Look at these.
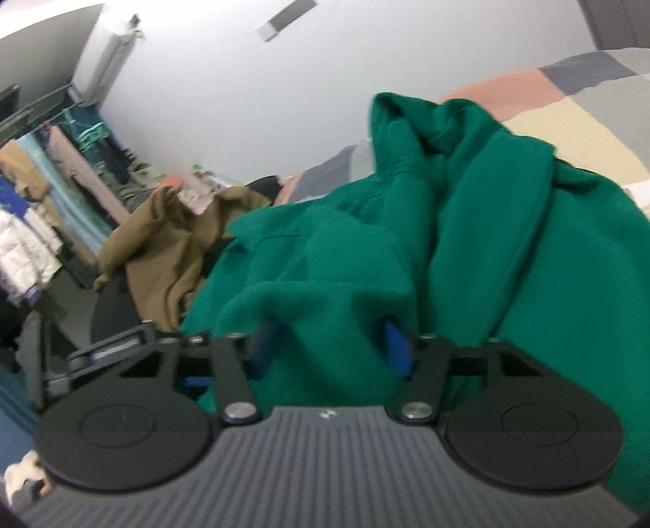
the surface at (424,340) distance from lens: 9.4 centimeters
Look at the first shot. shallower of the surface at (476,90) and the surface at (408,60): the surface at (476,90)
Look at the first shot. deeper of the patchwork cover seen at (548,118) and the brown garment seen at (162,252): the brown garment
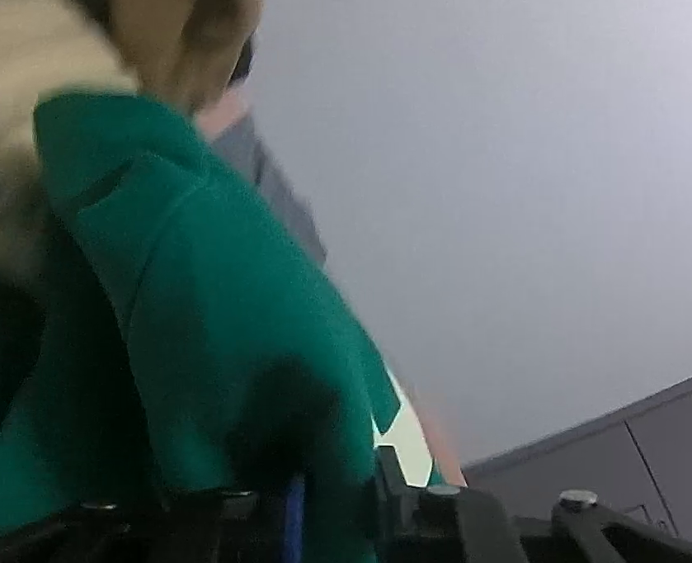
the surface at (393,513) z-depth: 10.2 centimeters
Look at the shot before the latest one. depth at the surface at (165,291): 51.5 centimeters
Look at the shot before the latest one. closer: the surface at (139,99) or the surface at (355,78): the surface at (355,78)
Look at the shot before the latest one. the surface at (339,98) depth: 138.4 centimeters
